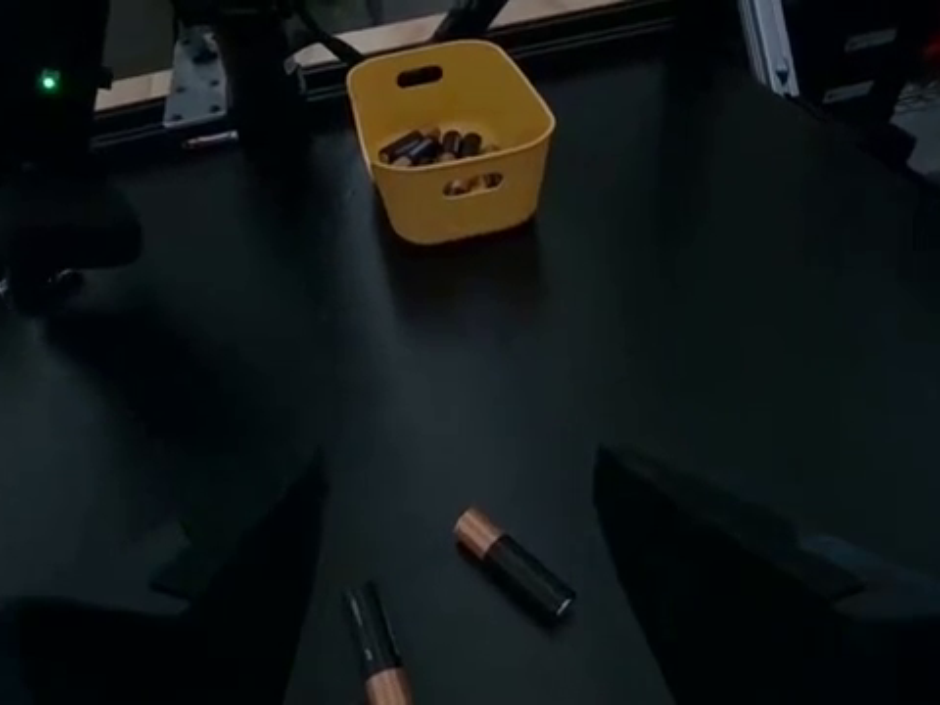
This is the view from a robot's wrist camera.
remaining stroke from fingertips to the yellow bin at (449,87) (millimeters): 384
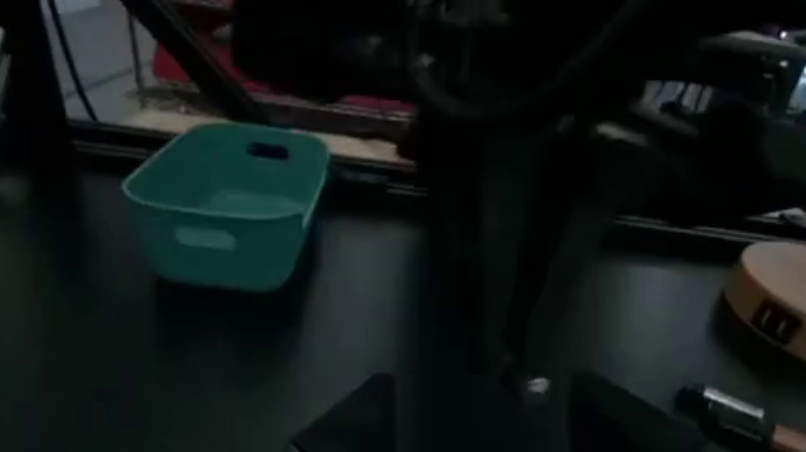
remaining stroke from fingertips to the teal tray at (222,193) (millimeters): 338
